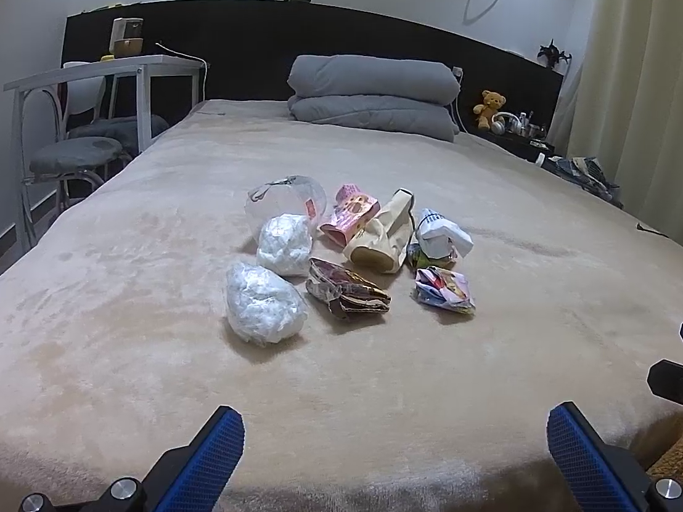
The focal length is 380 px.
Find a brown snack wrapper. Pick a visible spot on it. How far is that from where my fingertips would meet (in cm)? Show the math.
Where the fingertips would meet: pixel (397, 404), depth ~ 13.1 cm
Brown snack wrapper: pixel (348, 296), depth ~ 27.9 cm
Ahead = object depth - fingertip depth = 27.9 - 13.1 = 14.8 cm
Right of the fingertips ~ -3.6 cm
Down from the fingertips ~ -4.1 cm
Total distance = sqrt(ahead**2 + right**2 + down**2) = sqrt(14.8**2 + (-3.6)**2 + (-4.1)**2) = 15.8 cm
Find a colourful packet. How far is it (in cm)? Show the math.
Position in the image: (445, 290)
Edge pixels: (414, 281), (470, 296)
Size in the image = sqrt((470 - 414)**2 + (296 - 281)**2) = 58 px
Actual size ~ 5.2 cm
Depth = focal length * actual size / size in the image = 380 * 5.2 / 58 = 34.1 cm
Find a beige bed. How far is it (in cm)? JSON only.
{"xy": [396, 387], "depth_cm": 25.2}
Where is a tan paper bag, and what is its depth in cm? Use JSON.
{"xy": [387, 239], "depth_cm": 34.7}
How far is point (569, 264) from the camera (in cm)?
49.8
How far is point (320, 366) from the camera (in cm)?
25.0
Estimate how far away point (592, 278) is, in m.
0.474
